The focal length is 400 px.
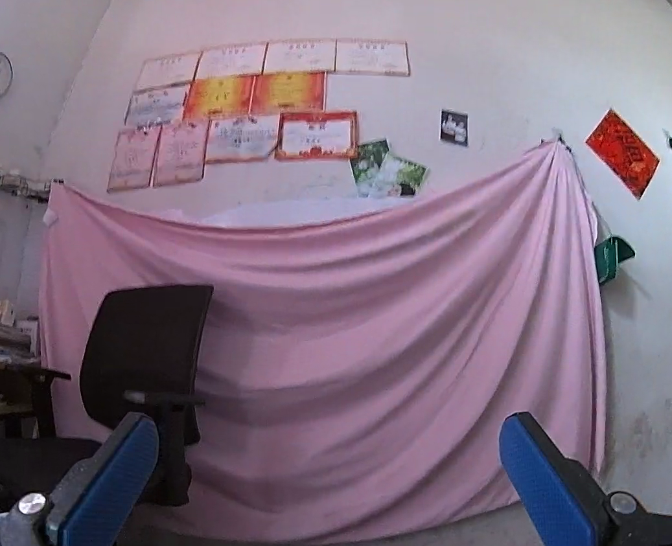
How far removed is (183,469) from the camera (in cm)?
74.4

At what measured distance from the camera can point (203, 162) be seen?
130.7 cm

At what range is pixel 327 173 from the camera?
1274 millimetres

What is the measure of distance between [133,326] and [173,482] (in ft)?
1.624

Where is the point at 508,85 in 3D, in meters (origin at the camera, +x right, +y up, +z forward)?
(0.685, 0.758, 1.352)

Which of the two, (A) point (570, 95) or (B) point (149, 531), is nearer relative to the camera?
(B) point (149, 531)

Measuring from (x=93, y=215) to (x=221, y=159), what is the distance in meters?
0.493

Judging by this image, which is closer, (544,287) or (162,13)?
(544,287)

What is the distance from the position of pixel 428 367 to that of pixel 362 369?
0.187 meters

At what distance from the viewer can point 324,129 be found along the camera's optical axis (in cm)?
131.7

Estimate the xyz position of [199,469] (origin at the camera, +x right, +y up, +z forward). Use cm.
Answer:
(-38.7, -55.4, 98.4)

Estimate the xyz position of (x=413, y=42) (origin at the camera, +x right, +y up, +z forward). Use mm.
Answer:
(319, 950, 1414)

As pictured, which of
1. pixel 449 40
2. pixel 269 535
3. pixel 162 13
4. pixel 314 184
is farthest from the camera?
pixel 162 13

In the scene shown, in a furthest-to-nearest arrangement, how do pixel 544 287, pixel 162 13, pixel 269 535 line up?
pixel 162 13 → pixel 544 287 → pixel 269 535

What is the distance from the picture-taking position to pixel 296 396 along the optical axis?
105.0cm

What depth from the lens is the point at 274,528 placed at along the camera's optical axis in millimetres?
953

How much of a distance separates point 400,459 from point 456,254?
2.025ft

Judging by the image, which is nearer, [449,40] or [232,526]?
[232,526]

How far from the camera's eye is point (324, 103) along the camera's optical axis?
4.418ft

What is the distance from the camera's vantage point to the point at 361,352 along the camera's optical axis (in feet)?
3.541

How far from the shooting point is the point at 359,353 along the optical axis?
3.537 ft

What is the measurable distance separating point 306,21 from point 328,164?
764 millimetres

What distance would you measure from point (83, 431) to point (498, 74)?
1.961m
